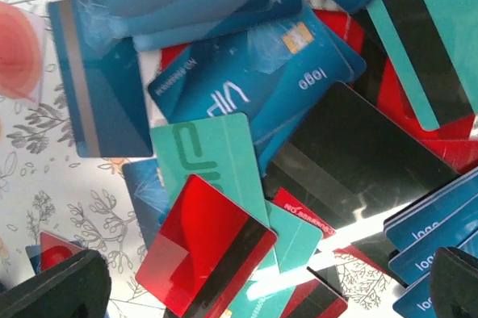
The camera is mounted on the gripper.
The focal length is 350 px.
compared to the red credit card at (212, 244), the black card at (350, 165) is more to the right in this shot.
In this shot, the vertical image direction of the red credit card at (212, 244) with respect to the black card at (350, 165) is down.
